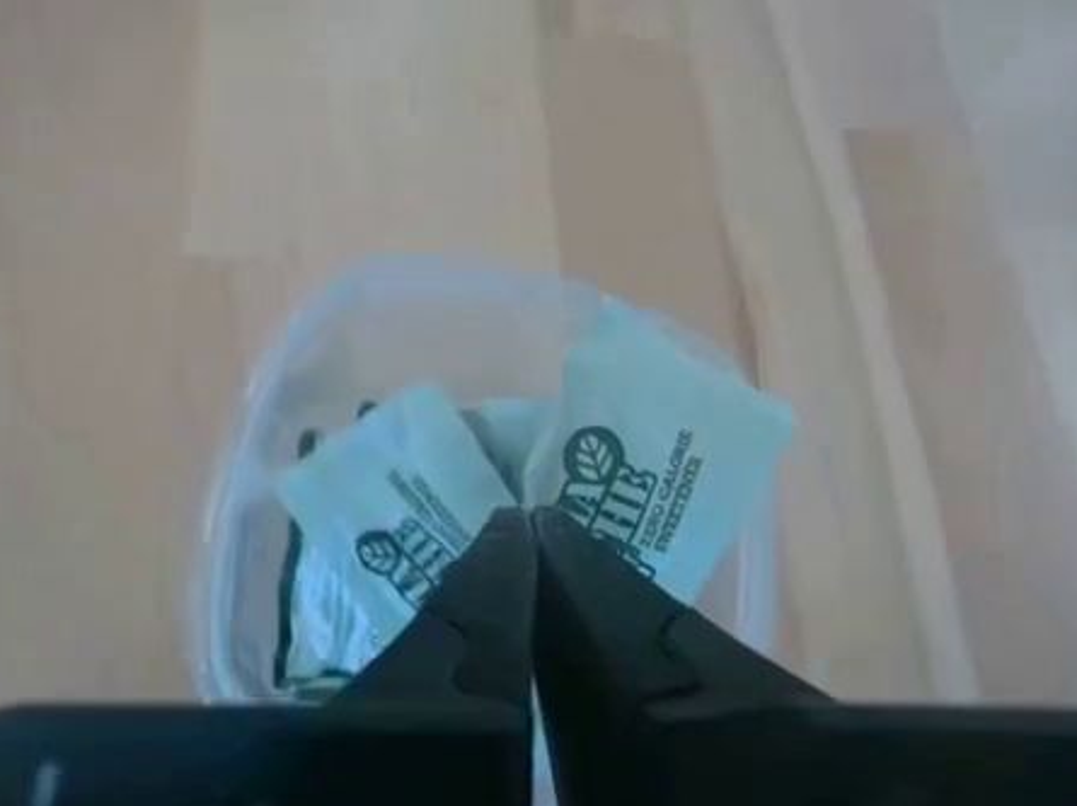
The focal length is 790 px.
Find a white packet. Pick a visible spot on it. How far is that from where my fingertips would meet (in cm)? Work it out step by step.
Where the fingertips would meet: at (516, 567), depth ≈ 10.9 cm
White packet: at (390, 494), depth ≈ 13.5 cm
Forward = object depth - fingertip depth = 13.5 - 10.9 = 2.6 cm
Right of the fingertips ≈ -1.9 cm
Down from the fingertips ≈ -0.8 cm
Distance = sqrt(forward^2 + right^2 + down^2) = sqrt(2.6^2 + (-1.9)^2 + (-0.8)^2) = 3.3 cm
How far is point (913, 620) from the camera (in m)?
0.187
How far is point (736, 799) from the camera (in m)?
0.043
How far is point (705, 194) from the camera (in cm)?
22.0
